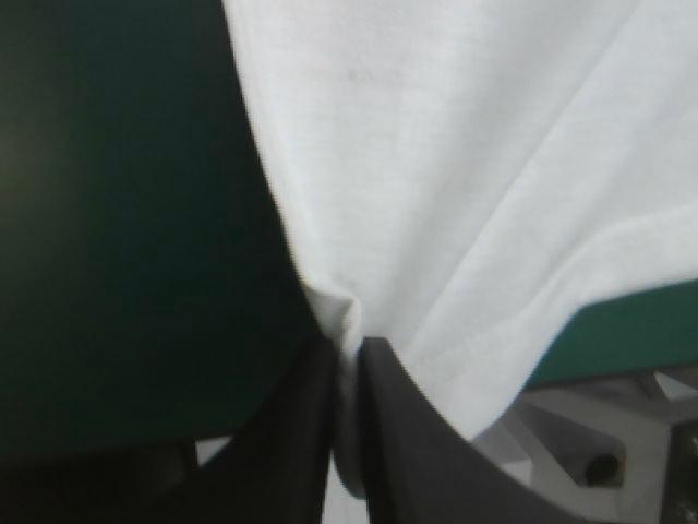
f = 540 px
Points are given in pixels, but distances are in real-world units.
The distance separating the spot at 148,280 and the spot at 91,238 is roughly 1.7 cm.
Measured from the camera, the spot at 91,238 is 13.5 cm away.
Measured from the camera, the spot at 192,231 is 13.8 cm away.
In camera coordinates, the spot at 425,447 has a depth of 7.6 cm.
Judging by eye, the spot at 187,330 is 14.6 cm from the camera.
From the viewpoint of this photo, the spot at 328,420 is 10.1 cm away.
Relative to the camera, the spot at 148,280 sits at a depth of 14.0 cm.
